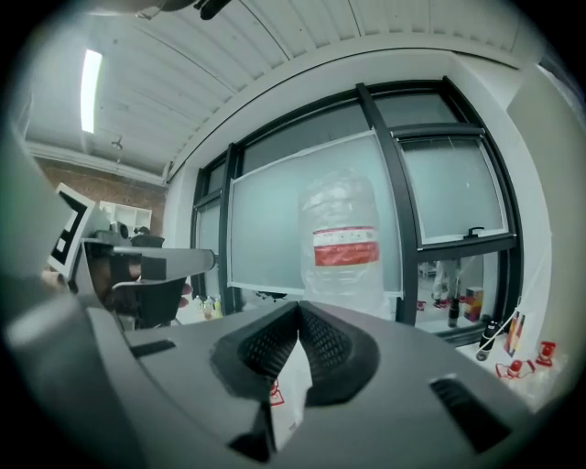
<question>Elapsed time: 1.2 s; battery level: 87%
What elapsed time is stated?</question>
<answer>1.2 s</answer>
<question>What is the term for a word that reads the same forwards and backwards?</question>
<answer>Such a word is called a palindrome.</answer>
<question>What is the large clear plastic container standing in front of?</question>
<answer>It is standing in front of a frosted window pane with a dark frame.</answer>
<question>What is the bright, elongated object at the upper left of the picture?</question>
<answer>It is a lit ceiling light.</answer>
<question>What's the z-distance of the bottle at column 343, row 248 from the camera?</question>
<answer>Approximately 336 mm</answer>
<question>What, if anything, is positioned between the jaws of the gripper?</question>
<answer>A white item with red markings is visible between the gripper's jaws.</answer>
